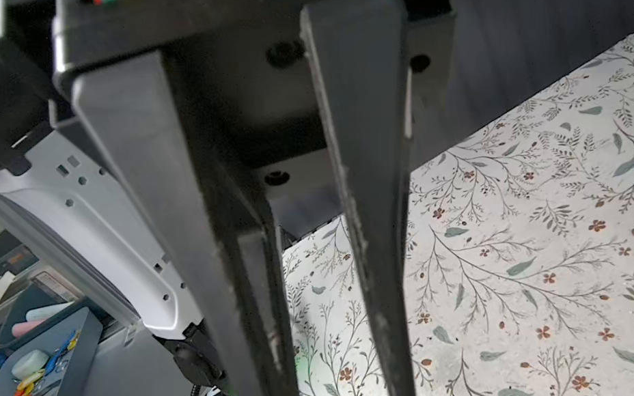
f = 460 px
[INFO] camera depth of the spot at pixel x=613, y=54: 654 millimetres
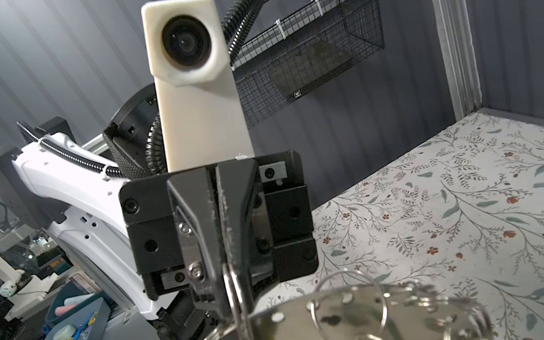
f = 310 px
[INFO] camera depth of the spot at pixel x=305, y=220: 177 millimetres
